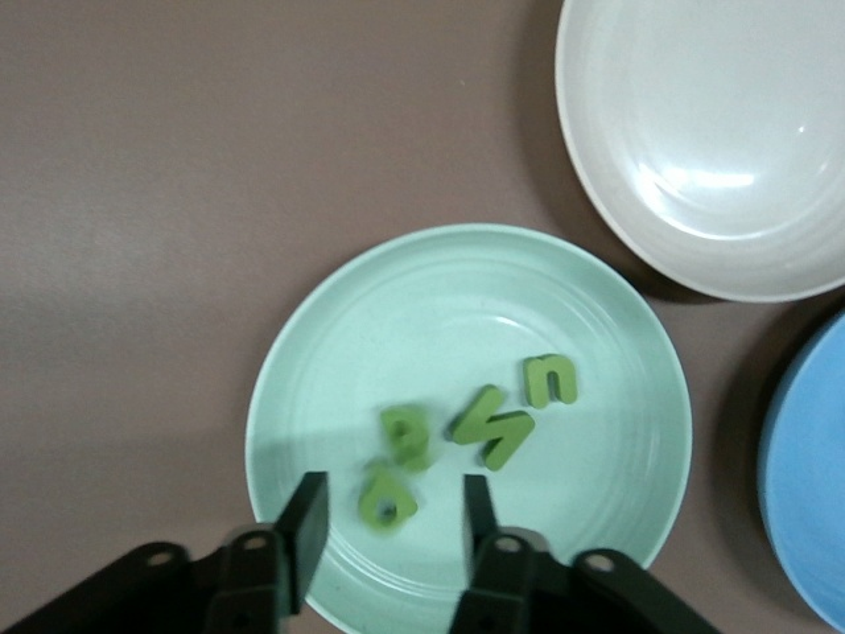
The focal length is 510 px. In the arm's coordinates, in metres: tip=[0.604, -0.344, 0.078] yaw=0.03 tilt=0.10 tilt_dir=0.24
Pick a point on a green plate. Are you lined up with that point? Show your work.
Green plate: pixel (345, 345)
Where the gripper would land: (388, 444)
Gap right in the picture ≈ -0.019 m
Gap up in the picture ≈ 0.049 m
Picture right, in the arm's axes = (cos(yaw), sin(yaw)) = (cos(0.03), sin(0.03)) = (1.000, 0.030)
Picture up, in the arm's axes = (-sin(yaw), cos(yaw)) = (-0.030, 1.000)
Move = gap right × picture right + gap up × picture up = -0.019 × (1.000, 0.030) + 0.049 × (-0.030, 1.000) = (-0.020, 0.048) m
New position = tip + move = (0.604, -0.344) + (-0.020, 0.048) = (0.584, -0.296) m
Length of the move = √((-0.020)² + 0.048²) = 0.052 m
Lined up (within 0.02 m)? 0.052 ≥ 0.02, so no
